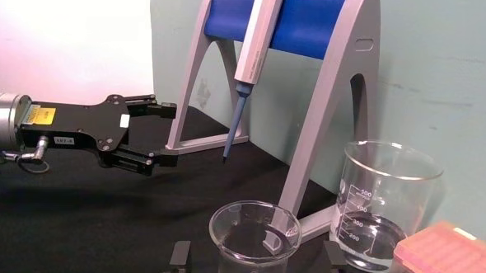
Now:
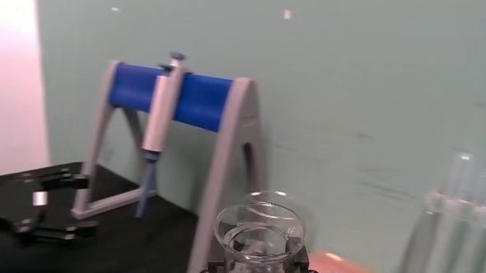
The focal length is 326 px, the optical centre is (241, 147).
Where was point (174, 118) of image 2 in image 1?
[271, 44]
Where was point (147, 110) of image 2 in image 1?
[242, 39]
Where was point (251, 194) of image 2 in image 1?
[357, 142]
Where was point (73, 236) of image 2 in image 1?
[152, 162]
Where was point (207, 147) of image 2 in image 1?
[309, 86]
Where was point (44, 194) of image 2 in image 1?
[130, 117]
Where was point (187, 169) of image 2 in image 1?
[282, 114]
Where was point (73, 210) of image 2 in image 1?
[167, 146]
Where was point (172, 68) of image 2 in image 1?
out of view
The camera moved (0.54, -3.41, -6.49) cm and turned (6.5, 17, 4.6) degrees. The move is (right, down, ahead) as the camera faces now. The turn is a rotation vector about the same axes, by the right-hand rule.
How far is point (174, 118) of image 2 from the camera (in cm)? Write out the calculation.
In image 1: (271, 44)
Lens distortion: small
Without the rotation = (271, 44) rotated by (-6.5, -17, -4.6) degrees = (167, 84)
Shift in y = 84 - 118 = -34 px
Pixels from centre = 84 - 147 = -63 px
Depth = (focal length * move down - pixels from centre * move ahead) / shift = (326 * (-3.41) - (-63) * (-6.49)) / (-34) = (-1111.66 - 408.87) / (-34) = -1520.53 / (-34) = 44.7 cm
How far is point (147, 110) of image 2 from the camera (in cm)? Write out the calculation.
In image 1: (242, 39)
Lens distortion: small
Without the rotation = (242, 39) rotated by (-6.5, -17, -4.6) degrees = (136, 79)
Shift in y = 79 - 110 = -31 px
Pixels from centre = 79 - 147 = -68 px
Depth = (focal length * move down - pixels from centre * move ahead) / shift = (326 * (-3.41) - (-68) * (-6.49)) / (-31) = (-1111.66 - 441.32) / (-31) = -1552.98 / (-31) = 50.1 cm
